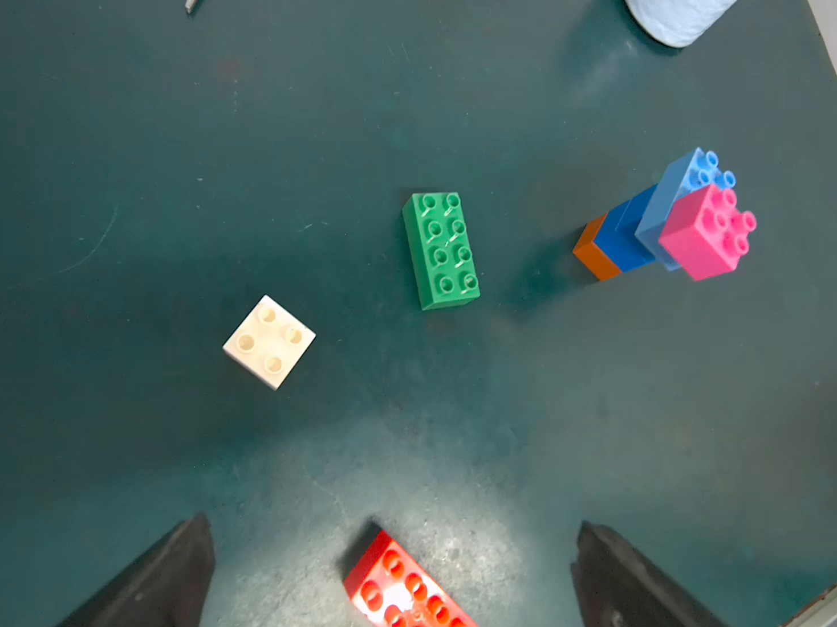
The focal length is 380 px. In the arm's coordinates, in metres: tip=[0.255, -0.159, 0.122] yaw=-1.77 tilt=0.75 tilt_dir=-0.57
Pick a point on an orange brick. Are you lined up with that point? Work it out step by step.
Orange brick: at (588, 252)
Spot straight below the gripper: (325, 484)
Gap right in the image ≈ 0.174 m
Gap up in the image ≈ 0.138 m
Image right, in the arm's axes = (cos(yaw), sin(yaw)) = (cos(-1.77), sin(-1.77)) = (-0.198, -0.980)
Image up, in the arm's axes = (-sin(yaw), cos(yaw)) = (0.980, -0.198)
Move = gap right × image right + gap up × image up = 0.174 × (-0.198, -0.980) + 0.138 × (0.980, -0.198) = (0.101, -0.198) m
Target = tip + move = (0.255, -0.159) + (0.101, -0.198) = (0.356, -0.357) m
Length of the move = √(0.101² + (-0.198)²) = 0.222 m
Lined up (within 0.02 m)? 0.222 ≥ 0.02, so no
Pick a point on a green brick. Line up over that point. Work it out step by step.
Green brick: at (435, 224)
Spot straight below the gripper: (325, 484)
Gap right in the image ≈ 0.055 m
Gap up in the image ≈ 0.136 m
Image right, in the arm's axes = (cos(yaw), sin(yaw)) = (cos(-1.77), sin(-1.77)) = (-0.198, -0.980)
Image up, in the arm's axes = (-sin(yaw), cos(yaw)) = (0.980, -0.198)
Move = gap right × image right + gap up × image up = 0.055 × (-0.198, -0.980) + 0.136 × (0.980, -0.198) = (0.122, -0.081) m
Target = tip + move = (0.255, -0.159) + (0.122, -0.081) = (0.377, -0.240) m
Length of the move = √(0.122² + (-0.081)²) = 0.146 m
Already lined up (within 0.02 m)? 0.146 ≥ 0.02, so no
